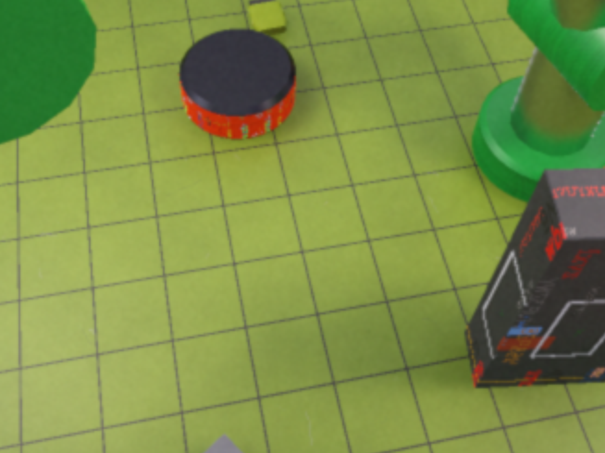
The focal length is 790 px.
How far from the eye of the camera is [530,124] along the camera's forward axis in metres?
0.524

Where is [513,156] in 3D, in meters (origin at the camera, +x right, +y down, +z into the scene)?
(0.142, -0.048, 0.534)

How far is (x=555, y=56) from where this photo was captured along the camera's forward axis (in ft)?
1.500

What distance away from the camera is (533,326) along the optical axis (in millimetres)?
409

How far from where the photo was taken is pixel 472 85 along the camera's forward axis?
611 millimetres

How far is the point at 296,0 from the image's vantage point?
654 mm

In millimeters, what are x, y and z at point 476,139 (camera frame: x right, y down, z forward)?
(124, -63, 563)

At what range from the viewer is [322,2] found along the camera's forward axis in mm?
653

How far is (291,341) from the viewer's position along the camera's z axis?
0.498m

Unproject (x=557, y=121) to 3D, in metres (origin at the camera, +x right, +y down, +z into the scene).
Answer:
(0.164, -0.068, 0.506)

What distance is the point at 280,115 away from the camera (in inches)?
22.48

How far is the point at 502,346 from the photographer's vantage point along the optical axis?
0.430 m
